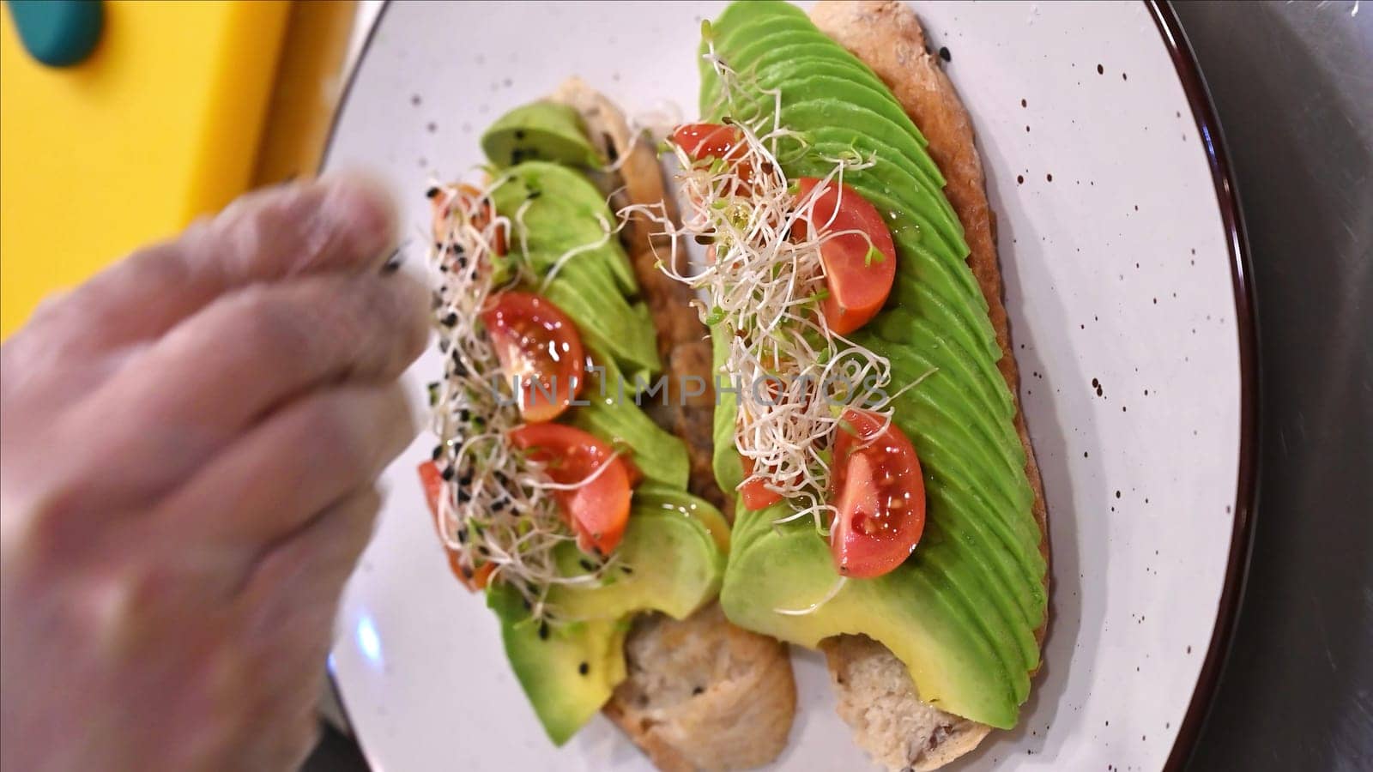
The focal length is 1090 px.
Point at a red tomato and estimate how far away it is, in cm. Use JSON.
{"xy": [875, 496], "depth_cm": 21.1}
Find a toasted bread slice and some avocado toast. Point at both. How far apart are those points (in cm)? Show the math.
Toasted bread slice: pixel (704, 692), depth ≈ 26.6 cm
Avocado toast: pixel (585, 451), depth ≈ 26.4 cm
Gap across the image ≈ 6.6 cm
Depth gap = 26.6 - 26.4 = 0.2 cm
Total distance = sqrt(gap across the image^2 + depth gap^2) = sqrt(6.6^2 + 0.2^2) = 6.6 cm
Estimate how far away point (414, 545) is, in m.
0.31
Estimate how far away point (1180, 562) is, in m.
0.20
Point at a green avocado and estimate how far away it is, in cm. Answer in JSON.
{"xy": [608, 411], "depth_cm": 26.9}
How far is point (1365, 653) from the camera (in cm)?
20.3
